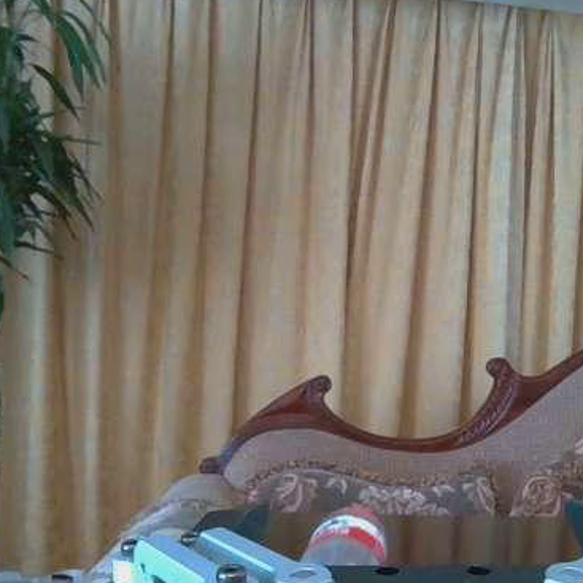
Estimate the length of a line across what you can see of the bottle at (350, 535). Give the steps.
True span ≈ 6.0 cm
Endpoints: (312, 535), (385, 535)
Span in the image = 385 − 312 = 73 px
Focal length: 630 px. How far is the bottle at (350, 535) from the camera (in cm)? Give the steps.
Distance from the camera = focal length × true span ÷ span in the image = 630 × 6.0 ÷ 73 = 51.8 cm
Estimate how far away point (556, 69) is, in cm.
249.0
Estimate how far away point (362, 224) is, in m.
2.434
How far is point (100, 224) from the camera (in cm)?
230.5
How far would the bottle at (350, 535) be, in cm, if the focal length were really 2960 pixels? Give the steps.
Distance from the camera = focal length × true span ÷ span in the image = 2960 × 6.0 ÷ 73 = 243.3 cm
